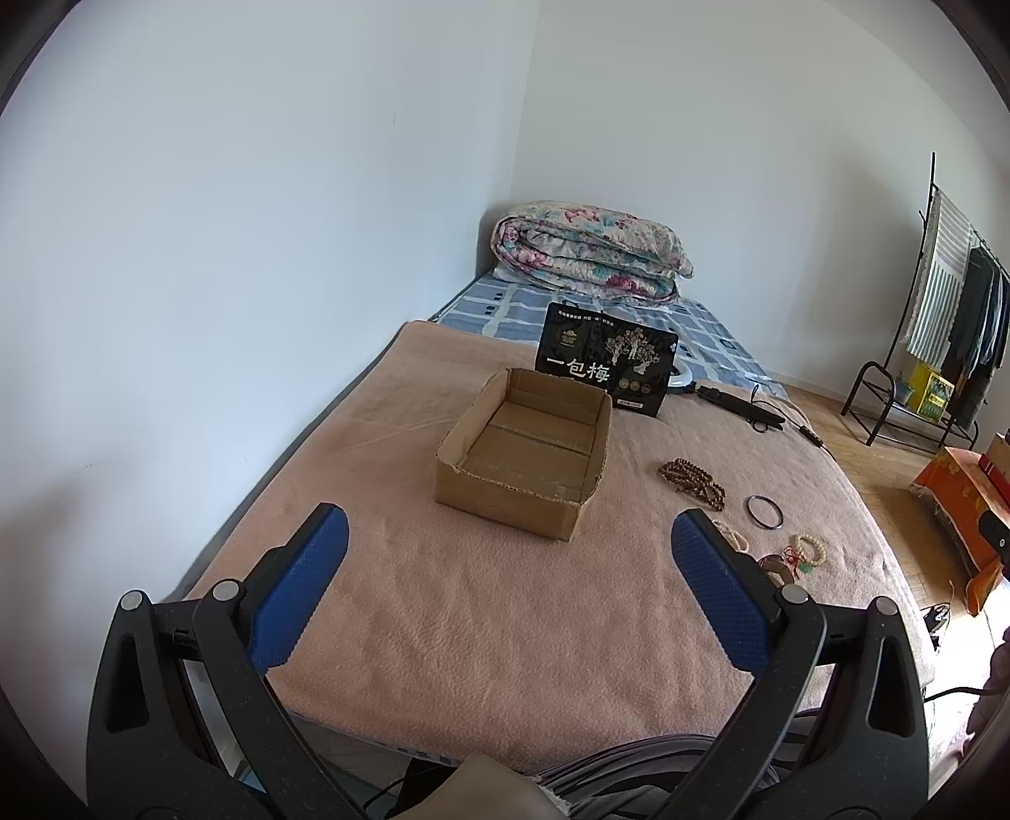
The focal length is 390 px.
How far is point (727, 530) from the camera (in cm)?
42.9
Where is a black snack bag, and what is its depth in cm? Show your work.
Pixel: (622, 357)
Edges: (540, 342), (669, 376)
Size in the image = √((669 − 540)² + (376 − 342)²) = 133 px
Real size ≈ 23.4 cm
Depth = focal length × real size / size in the image = 390 × 23.4 / 133 = 68.6 cm
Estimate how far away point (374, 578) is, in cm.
33.0
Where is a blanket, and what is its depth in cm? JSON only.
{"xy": [562, 246], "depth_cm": 130.1}
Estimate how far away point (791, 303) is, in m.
1.645
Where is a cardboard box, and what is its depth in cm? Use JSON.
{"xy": [524, 456], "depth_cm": 51.2}
